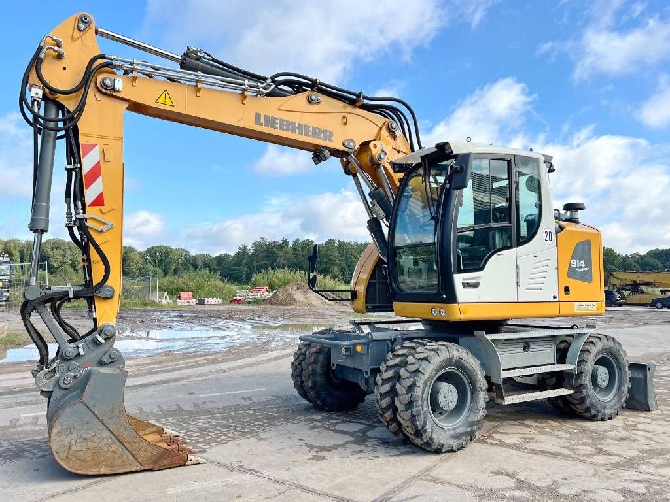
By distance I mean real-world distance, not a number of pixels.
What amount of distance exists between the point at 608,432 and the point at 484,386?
162 centimetres

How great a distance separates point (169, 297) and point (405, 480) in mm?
34596

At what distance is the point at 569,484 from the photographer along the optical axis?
4344mm

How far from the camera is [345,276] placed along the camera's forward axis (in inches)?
1986

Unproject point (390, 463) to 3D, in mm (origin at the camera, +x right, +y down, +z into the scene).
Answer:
(493, 1875, 4875)

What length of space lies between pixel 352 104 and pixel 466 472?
4373mm

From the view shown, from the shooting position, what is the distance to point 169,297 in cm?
3700

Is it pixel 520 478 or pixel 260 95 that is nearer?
pixel 520 478

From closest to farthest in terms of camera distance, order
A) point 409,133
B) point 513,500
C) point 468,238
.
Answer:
point 513,500
point 468,238
point 409,133

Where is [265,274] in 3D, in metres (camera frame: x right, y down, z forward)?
(-5.07, 1.69, 40.28)

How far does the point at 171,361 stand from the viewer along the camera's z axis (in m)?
11.5

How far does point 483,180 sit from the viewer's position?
593cm

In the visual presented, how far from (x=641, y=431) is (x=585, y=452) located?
4.11 feet

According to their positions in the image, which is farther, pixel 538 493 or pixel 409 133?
pixel 409 133

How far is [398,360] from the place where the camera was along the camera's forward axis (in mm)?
5336

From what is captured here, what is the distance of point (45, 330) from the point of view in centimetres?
1644

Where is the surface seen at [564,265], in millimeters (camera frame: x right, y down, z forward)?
(2654, 170, 6391)

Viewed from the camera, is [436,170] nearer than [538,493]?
No

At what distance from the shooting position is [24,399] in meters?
7.61

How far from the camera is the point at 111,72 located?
17.1 ft

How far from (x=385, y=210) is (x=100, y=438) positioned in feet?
13.5

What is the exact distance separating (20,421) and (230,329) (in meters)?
12.5

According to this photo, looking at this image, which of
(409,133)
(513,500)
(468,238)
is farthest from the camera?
(409,133)
